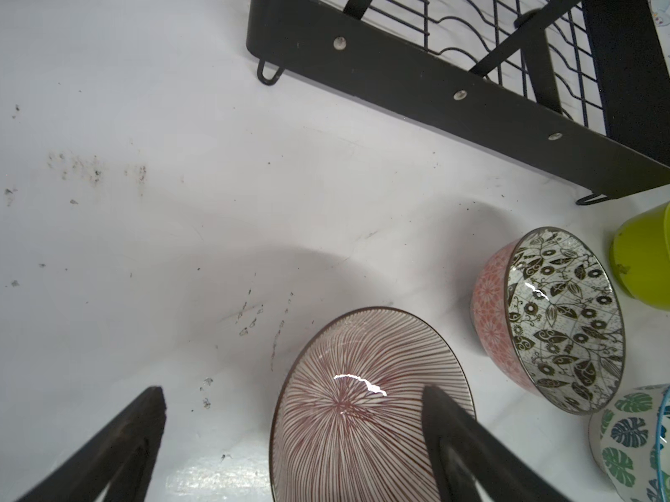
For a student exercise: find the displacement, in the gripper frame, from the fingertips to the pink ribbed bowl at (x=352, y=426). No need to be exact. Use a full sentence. Seen from the gripper's frame, the fingertips reach the pink ribbed bowl at (x=352, y=426) by moving 4 cm right, 9 cm down and 5 cm forward.
